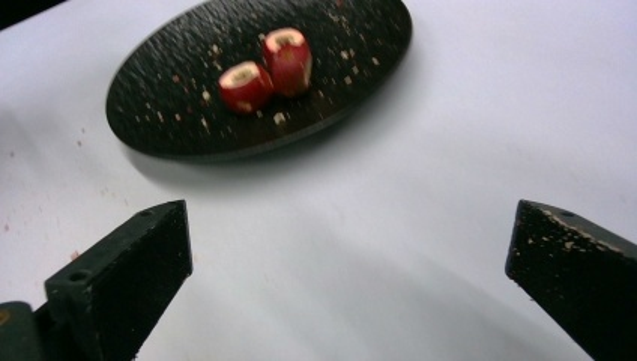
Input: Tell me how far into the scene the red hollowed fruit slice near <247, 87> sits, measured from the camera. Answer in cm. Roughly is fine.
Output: It's 18 centimeters away.
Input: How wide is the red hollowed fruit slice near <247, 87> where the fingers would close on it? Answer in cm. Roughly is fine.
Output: Somewhere near 3 centimeters.
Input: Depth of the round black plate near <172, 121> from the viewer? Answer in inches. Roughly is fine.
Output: Approximately 8 inches.
